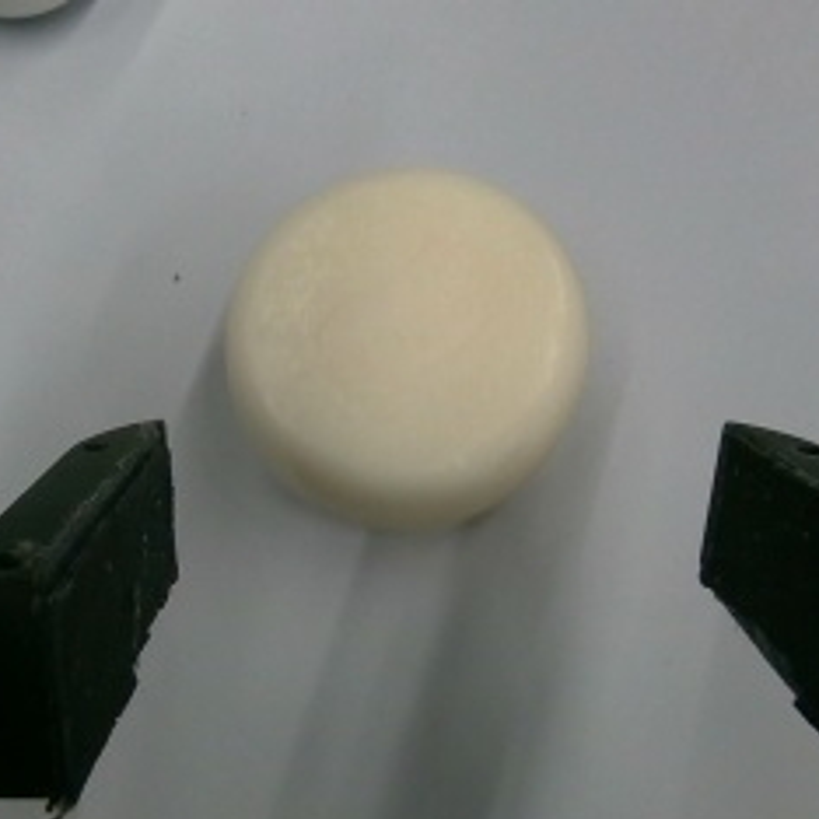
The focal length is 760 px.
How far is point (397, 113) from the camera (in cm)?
18.8
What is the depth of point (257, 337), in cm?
13.2
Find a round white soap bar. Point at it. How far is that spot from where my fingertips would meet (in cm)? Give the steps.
Where the fingertips would meet: pixel (439, 471), depth ≈ 11.4 cm
Round white soap bar: pixel (407, 323), depth ≈ 13.1 cm
Ahead = object depth - fingertip depth = 13.1 - 11.4 = 1.7 cm
Right of the fingertips ≈ -0.4 cm
Down from the fingertips ≈ -2.4 cm
Straight-line distance = sqrt(ahead^2 + right^2 + down^2) = sqrt(1.7^2 + (-0.4)^2 + (-2.4)^2) = 3.0 cm
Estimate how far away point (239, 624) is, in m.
0.158
